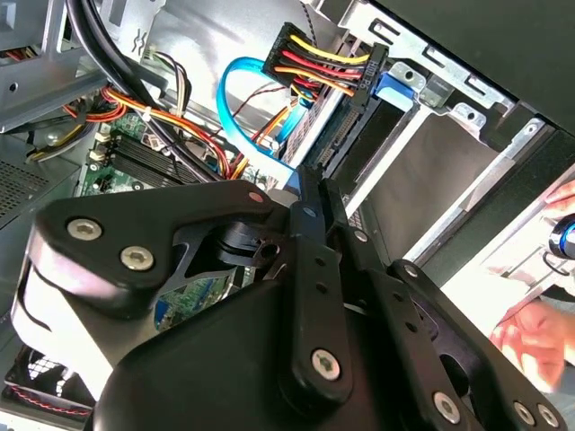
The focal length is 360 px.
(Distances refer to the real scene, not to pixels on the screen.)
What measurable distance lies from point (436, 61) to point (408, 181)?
0.479 feet

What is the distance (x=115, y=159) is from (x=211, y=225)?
0.910 feet

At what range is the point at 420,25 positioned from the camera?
0.429 feet

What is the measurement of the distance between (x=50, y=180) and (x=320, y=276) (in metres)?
0.33

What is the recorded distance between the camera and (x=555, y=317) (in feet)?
1.33

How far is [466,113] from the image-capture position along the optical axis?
0.529 ft

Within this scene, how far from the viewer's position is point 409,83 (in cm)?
15.6

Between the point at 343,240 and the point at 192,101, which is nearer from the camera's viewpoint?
the point at 343,240

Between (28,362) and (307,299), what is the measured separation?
35.9cm

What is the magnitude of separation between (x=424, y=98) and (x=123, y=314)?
0.493ft

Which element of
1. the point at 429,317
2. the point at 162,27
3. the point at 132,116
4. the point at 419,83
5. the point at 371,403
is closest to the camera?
the point at 371,403

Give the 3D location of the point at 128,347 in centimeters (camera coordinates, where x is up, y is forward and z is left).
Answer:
(-2.5, 6.5, 2.9)

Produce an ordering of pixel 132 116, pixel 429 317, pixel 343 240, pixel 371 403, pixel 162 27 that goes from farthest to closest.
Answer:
pixel 132 116, pixel 162 27, pixel 343 240, pixel 429 317, pixel 371 403

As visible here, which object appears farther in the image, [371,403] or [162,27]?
[162,27]

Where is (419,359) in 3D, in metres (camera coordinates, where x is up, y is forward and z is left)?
(-0.031, 0.075, -0.028)

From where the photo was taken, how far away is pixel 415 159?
0.926 ft

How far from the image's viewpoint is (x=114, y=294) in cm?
6.6

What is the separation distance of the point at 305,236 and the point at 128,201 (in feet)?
0.15

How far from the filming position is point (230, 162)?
282 millimetres

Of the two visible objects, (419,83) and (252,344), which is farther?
(419,83)

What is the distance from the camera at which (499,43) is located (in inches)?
5.21

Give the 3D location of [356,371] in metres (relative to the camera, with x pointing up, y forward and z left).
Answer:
(-0.033, 0.074, -0.015)

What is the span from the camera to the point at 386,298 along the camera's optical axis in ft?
0.30
